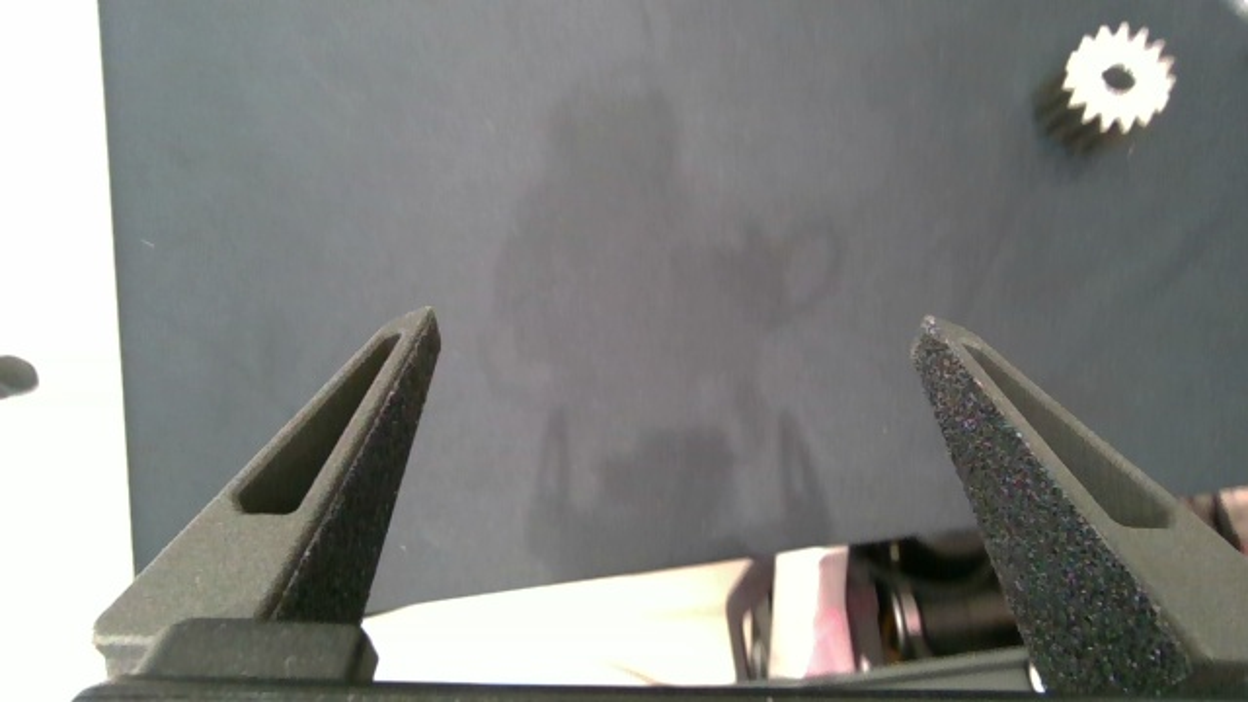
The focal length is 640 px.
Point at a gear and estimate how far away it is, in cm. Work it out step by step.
Position in the image: (1106, 96)
Edge pixels: (1069, 60), (1151, 120)
Span in the image = sqrt((1151 - 1069)^2 + (120 - 60)^2) = 102 px
Physical span: about 4.1 cm
Distance = focal length * physical span / span in the image = 640 * 4.1 / 102 = 25.7 cm
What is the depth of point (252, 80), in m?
0.315
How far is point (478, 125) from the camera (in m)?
0.305
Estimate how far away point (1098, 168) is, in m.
0.281
